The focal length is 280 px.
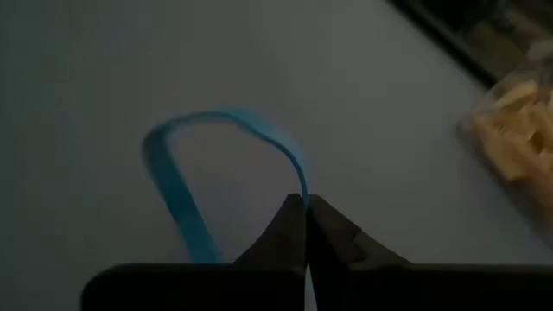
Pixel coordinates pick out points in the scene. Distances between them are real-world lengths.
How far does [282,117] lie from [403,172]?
132 mm

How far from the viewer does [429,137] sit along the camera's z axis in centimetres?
31.7

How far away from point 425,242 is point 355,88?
183 mm

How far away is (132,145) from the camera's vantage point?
0.224 m

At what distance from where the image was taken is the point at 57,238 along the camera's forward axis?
0.177 m

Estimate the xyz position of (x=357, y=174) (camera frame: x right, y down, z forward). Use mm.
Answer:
(73, 16, 263)

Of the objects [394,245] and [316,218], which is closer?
[316,218]

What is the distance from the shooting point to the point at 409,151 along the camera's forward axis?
0.975 ft

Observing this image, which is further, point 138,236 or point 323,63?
point 323,63

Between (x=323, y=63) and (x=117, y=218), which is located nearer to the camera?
(x=117, y=218)

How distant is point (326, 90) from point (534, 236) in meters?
0.254

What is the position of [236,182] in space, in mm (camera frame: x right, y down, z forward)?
(-34, 21, 228)

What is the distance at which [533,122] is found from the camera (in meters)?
0.320

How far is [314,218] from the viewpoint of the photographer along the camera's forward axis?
3.25 inches

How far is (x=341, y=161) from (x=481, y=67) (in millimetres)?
341

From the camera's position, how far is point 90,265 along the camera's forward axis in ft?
0.568

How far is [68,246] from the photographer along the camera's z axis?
0.576ft
